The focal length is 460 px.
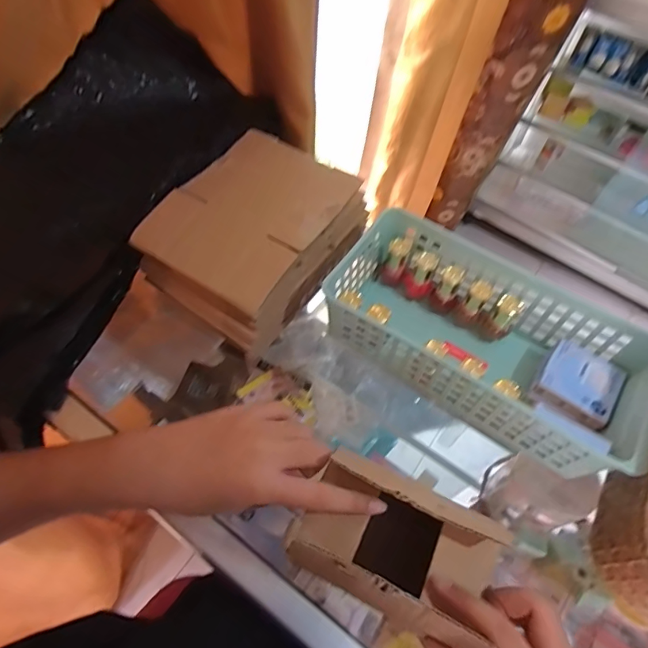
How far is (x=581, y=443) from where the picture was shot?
1.217 ft

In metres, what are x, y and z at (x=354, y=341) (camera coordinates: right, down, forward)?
(0.030, 0.018, 0.456)

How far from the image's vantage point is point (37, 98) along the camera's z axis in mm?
518

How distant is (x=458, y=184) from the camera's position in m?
1.501

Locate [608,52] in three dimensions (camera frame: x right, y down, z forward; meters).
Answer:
(0.813, -0.777, 1.306)

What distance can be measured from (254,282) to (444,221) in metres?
1.348

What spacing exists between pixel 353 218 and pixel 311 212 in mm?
58

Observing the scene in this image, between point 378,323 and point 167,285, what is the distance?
22.7 centimetres

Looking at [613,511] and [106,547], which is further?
[106,547]

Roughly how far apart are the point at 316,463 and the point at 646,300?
1790mm

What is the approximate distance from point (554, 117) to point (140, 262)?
1.536m

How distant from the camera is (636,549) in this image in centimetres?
32.9

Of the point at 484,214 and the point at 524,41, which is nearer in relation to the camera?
the point at 524,41

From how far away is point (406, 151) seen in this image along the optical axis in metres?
1.035

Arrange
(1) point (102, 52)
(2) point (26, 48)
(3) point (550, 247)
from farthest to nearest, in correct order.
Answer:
(3) point (550, 247)
(1) point (102, 52)
(2) point (26, 48)

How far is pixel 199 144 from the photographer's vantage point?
0.511 meters

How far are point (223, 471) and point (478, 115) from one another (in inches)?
49.94

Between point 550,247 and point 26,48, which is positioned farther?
point 550,247

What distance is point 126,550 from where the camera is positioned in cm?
127.1

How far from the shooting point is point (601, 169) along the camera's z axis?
1523mm

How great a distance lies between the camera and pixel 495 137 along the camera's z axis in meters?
1.340

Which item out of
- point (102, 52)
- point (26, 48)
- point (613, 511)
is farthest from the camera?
point (102, 52)

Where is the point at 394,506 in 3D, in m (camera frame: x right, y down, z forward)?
(0.070, 0.181, 0.454)
